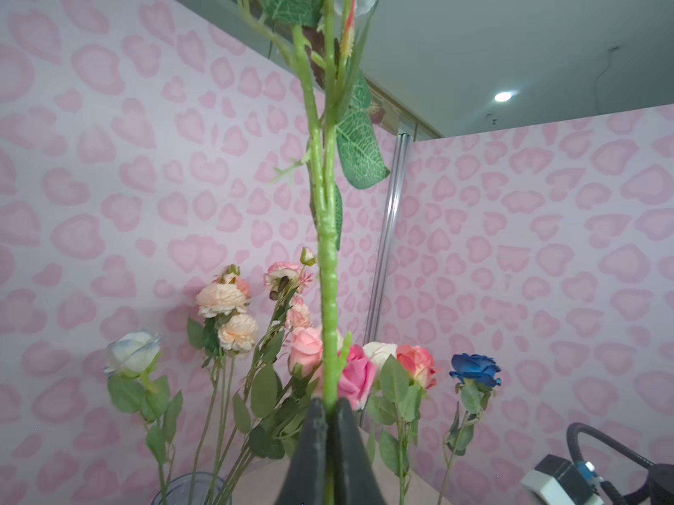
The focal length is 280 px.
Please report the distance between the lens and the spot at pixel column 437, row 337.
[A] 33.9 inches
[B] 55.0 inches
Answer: [A]
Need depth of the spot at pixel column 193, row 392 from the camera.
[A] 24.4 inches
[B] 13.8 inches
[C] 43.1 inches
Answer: [A]
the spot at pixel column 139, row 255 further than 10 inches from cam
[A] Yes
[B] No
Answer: [A]
